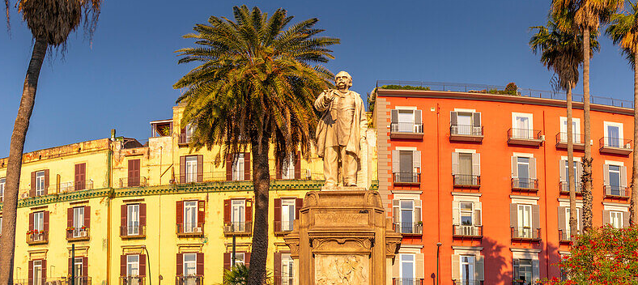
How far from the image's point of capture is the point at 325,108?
19887mm

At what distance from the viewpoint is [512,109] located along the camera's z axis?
59.2 m

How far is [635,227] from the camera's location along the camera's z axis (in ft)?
127

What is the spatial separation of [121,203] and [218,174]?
7434 millimetres

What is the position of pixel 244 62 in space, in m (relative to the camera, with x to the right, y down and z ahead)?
(-3.04, -3.24, 37.46)

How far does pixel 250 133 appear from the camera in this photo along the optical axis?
123 feet

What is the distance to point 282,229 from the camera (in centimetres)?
5958

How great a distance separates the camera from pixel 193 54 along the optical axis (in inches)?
1488

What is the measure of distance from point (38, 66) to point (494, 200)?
117 feet

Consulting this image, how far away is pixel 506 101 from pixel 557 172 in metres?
5.66

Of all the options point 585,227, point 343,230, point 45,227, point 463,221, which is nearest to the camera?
point 343,230

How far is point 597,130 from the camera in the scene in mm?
60397

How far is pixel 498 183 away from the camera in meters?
57.8

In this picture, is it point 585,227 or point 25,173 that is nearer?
point 585,227

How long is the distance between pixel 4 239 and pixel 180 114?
1467 inches

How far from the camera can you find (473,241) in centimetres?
5645

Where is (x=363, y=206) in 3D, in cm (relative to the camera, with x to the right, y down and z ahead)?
(92, 132, 1872)

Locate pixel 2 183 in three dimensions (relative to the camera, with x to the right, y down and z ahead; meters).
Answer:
(-24.33, 3.15, 71.26)

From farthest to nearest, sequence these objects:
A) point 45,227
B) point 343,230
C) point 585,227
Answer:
point 45,227
point 585,227
point 343,230

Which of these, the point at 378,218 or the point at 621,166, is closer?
the point at 378,218

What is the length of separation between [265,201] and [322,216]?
18.3m

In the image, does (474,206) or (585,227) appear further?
(474,206)

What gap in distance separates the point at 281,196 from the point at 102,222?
1321cm
